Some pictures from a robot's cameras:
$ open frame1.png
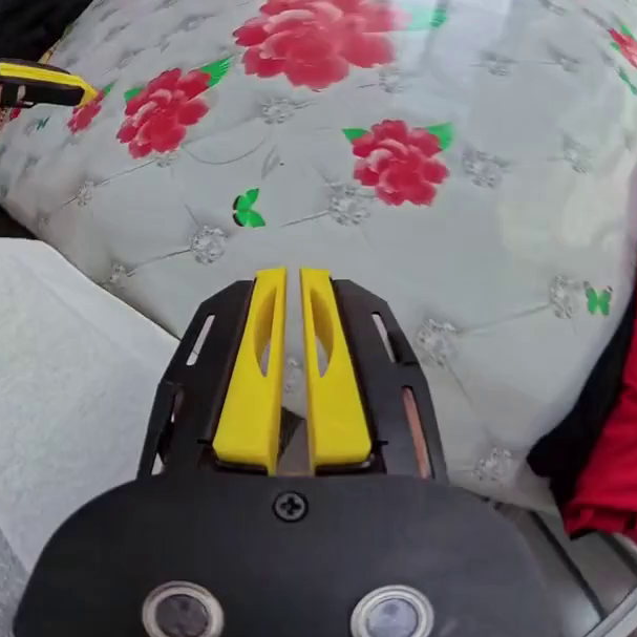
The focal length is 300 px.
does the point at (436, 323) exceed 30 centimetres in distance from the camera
No.
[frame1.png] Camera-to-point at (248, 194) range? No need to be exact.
Around 25 centimetres.
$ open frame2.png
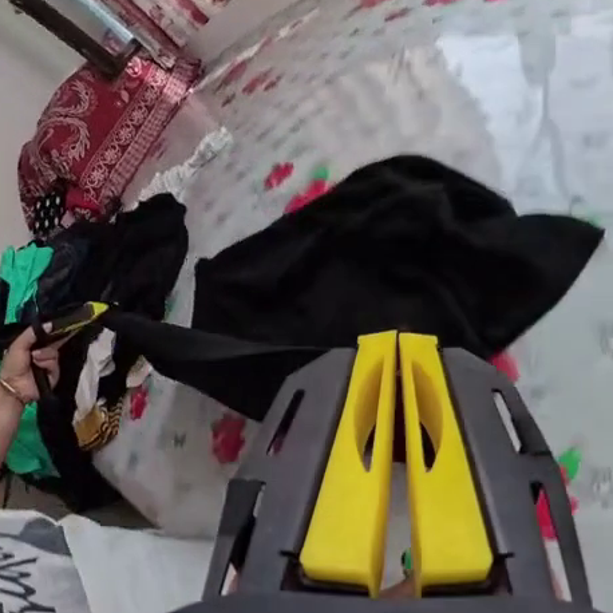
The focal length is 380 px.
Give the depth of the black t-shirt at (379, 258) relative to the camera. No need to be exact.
Around 55 centimetres.
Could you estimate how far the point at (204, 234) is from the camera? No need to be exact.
Around 100 centimetres.
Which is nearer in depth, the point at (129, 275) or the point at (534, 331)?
The point at (534, 331).
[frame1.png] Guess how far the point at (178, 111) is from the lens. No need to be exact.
Around 27 centimetres.
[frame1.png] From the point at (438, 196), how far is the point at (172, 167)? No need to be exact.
Around 27 centimetres.
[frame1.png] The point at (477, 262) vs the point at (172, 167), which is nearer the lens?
The point at (477, 262).
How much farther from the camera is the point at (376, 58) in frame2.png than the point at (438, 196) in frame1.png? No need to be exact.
67 centimetres.
